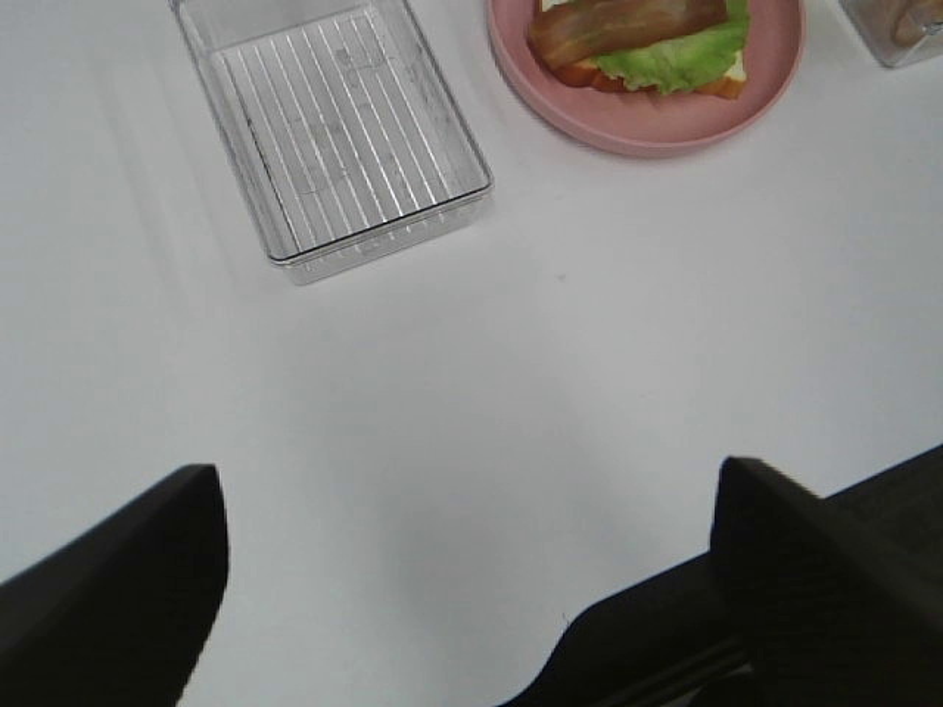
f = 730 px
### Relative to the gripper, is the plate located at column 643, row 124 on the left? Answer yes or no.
No.

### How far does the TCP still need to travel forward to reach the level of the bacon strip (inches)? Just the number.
15.5

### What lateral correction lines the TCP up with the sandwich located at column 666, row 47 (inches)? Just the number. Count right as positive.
+5.2

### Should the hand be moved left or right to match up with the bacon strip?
right

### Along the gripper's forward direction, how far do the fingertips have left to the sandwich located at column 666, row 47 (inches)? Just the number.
15.5

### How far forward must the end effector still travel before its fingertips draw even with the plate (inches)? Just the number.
15.2

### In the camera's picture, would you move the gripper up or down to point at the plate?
up

